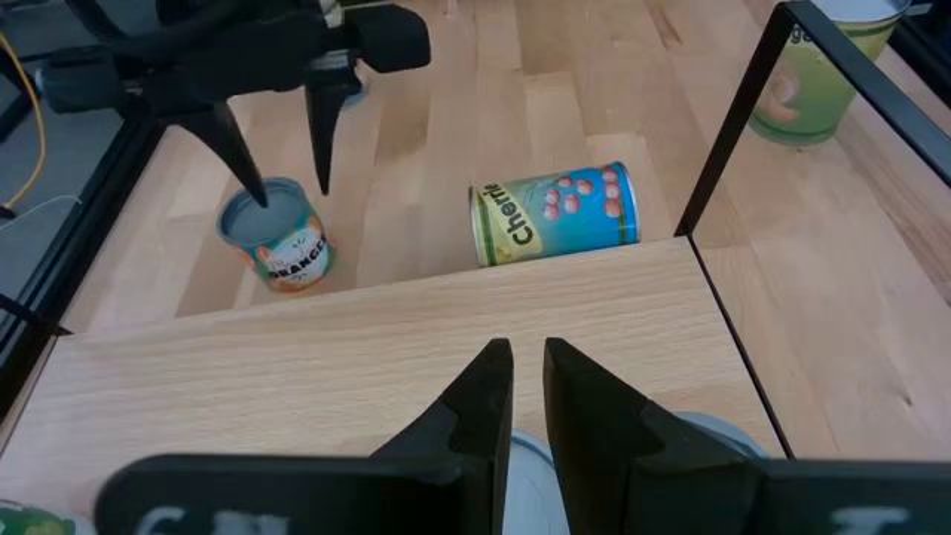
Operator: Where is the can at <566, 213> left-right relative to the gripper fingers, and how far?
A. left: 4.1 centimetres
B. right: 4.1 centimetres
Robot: B
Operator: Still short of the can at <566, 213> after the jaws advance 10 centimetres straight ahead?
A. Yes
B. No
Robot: A
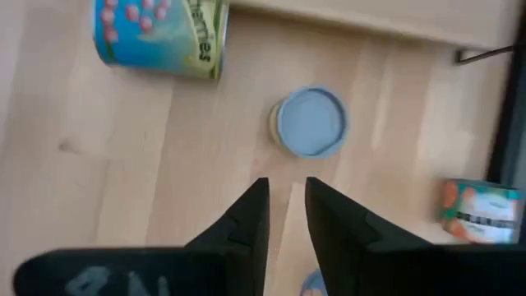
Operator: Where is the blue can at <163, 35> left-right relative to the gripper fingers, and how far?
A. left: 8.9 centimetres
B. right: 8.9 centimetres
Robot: A
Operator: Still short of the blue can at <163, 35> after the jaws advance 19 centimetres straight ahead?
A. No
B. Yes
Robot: A
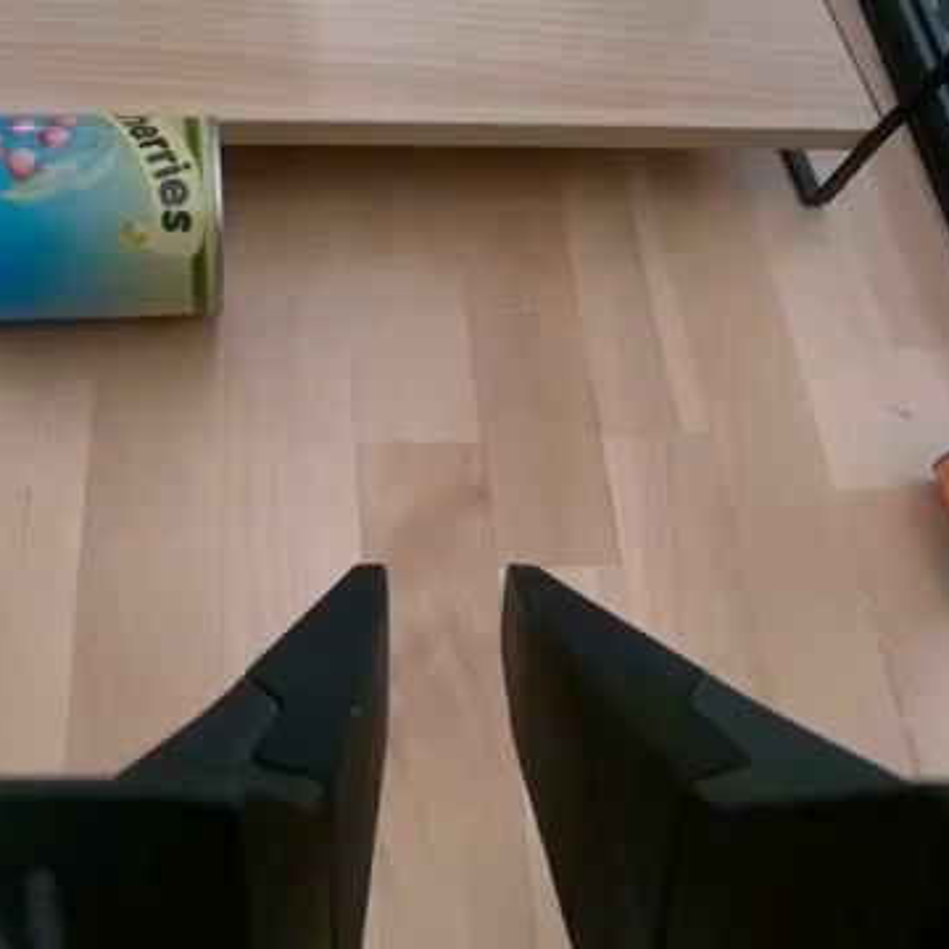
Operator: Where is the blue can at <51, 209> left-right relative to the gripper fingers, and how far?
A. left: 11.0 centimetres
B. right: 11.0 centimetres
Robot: A
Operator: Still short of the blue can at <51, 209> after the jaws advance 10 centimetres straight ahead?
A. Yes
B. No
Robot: A
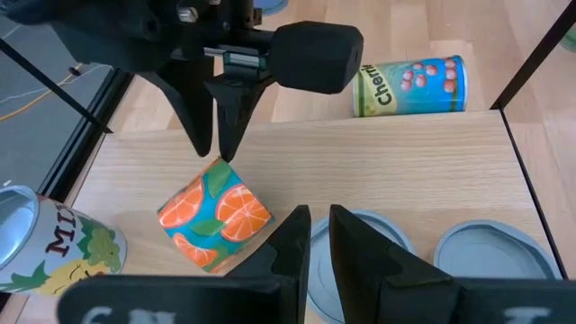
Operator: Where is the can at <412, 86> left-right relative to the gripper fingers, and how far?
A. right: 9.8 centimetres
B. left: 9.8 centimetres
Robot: A
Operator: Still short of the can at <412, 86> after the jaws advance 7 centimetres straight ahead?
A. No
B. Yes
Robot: B
